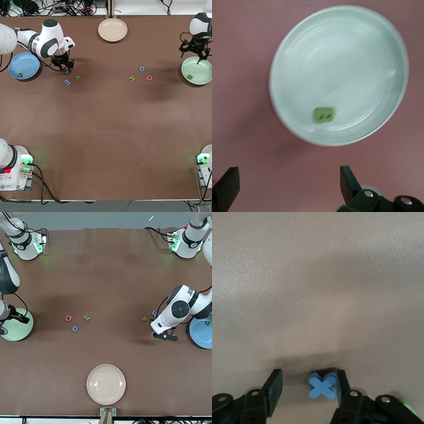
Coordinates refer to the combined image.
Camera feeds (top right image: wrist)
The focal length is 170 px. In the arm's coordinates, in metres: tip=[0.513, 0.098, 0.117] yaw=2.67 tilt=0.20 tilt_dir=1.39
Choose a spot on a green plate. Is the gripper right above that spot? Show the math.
Green plate: at (291, 53)
Spot straight below the gripper: (288, 127)
Error right in the image: about 0.007 m
Error up in the image: about 0.105 m
Image right, in the arm's axes = (cos(yaw), sin(yaw)) = (cos(2.67), sin(2.67)) = (-0.891, 0.454)
Image up, in the arm's axes = (-sin(yaw), cos(yaw)) = (-0.454, -0.891)
Move = error right * image right + error up * image up = 0.007 * (-0.891, 0.454) + 0.105 * (-0.454, -0.891) = (-0.054, -0.090) m
Goal = tip + move = (0.513, 0.098) + (-0.054, -0.090) = (0.459, 0.008) m
Distance to move = sqrt((-0.054)^2 + (-0.090)^2) = 0.105 m
Lined up (within 0.02 m)? 0.105 >= 0.02, so no
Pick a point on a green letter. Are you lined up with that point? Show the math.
Green letter: at (324, 114)
Spot straight below the gripper: (288, 127)
Error right in the image: about 0.056 m
Error up in the image: about 0.011 m
Image right, in the arm's axes = (cos(yaw), sin(yaw)) = (cos(2.67), sin(2.67)) = (-0.891, 0.454)
Image up, in the arm's axes = (-sin(yaw), cos(yaw)) = (-0.454, -0.891)
Move = error right * image right + error up * image up = 0.056 * (-0.891, 0.454) + 0.011 * (-0.454, -0.891) = (-0.055, 0.016) m
Goal = tip + move = (0.513, 0.098) + (-0.055, 0.016) = (0.458, 0.114) m
Distance to move = sqrt((-0.055)^2 + 0.016^2) = 0.057 m
Lined up (within 0.02 m)? 0.057 >= 0.02, so no
